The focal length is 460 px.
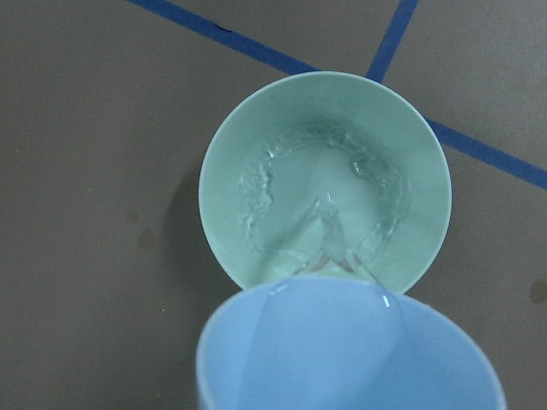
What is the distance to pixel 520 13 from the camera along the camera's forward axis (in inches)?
10.18

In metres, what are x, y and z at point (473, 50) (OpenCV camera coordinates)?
(0.115, -0.089, 0.259)

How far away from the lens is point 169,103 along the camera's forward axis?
0.889 feet

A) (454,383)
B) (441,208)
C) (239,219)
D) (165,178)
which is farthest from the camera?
(165,178)

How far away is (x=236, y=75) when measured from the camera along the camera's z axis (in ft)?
0.883

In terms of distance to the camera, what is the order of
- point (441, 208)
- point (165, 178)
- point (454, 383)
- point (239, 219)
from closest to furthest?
point (454, 383), point (441, 208), point (239, 219), point (165, 178)

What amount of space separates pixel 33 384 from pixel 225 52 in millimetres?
223

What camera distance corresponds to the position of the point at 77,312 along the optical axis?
0.877 feet

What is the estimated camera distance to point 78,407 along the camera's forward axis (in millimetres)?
264

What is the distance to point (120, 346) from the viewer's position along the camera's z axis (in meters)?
0.264

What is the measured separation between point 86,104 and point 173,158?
0.063 m

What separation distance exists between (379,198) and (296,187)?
0.149ft

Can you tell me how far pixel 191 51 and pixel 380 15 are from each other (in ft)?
0.371

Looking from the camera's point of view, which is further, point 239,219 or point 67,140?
point 67,140

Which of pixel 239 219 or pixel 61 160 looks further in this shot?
pixel 61 160

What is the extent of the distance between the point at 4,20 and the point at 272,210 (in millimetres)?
205

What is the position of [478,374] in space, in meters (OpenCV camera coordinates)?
(0.072, 0.060, 0.161)

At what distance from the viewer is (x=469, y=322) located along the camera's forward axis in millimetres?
251

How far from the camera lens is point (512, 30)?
0.848ft

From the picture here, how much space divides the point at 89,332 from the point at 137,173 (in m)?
0.095

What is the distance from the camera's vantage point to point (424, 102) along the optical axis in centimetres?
25.9

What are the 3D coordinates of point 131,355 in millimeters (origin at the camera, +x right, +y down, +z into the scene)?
(-81, 86, 263)

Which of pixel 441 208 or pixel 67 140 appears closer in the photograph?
pixel 441 208
